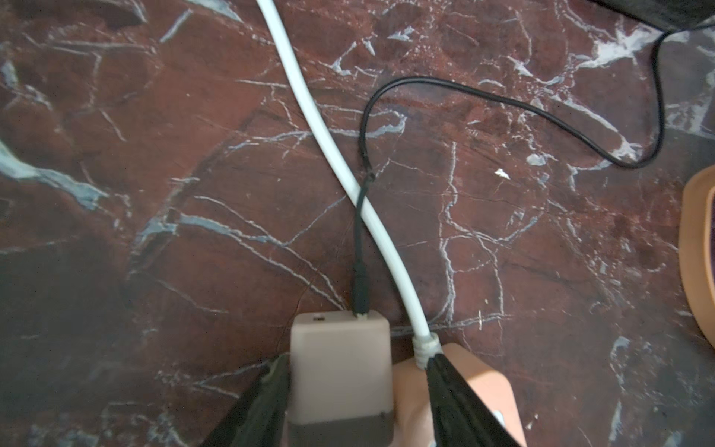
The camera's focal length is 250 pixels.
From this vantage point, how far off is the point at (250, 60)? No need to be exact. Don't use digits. Thirteen centimetres.
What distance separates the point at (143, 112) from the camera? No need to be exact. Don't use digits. Twelve centimetres.
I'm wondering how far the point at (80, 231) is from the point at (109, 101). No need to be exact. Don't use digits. Six centimetres.
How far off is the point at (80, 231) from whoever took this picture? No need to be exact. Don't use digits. Eleven centimetres.
